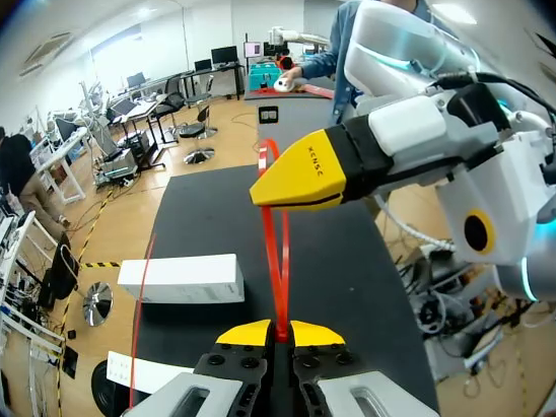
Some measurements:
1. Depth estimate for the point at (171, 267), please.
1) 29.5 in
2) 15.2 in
2) 15.2 in
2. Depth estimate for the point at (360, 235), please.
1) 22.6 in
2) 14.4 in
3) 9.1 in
1) 22.6 in
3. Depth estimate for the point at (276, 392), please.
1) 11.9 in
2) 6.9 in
1) 11.9 in
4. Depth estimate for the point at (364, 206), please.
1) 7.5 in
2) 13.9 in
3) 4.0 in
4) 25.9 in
4) 25.9 in
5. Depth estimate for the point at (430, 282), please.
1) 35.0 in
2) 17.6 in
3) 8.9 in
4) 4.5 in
1) 35.0 in
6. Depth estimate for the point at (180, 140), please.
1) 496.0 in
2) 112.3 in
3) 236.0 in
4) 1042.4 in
2) 112.3 in
